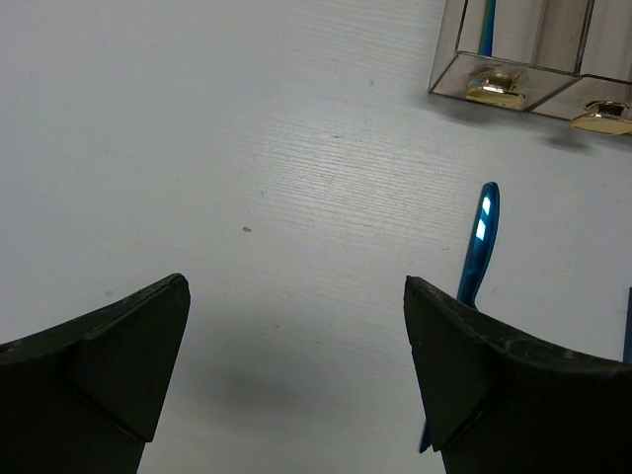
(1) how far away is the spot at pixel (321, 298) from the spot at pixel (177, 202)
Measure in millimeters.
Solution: 137 millimeters
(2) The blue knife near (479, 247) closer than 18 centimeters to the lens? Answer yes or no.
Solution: No
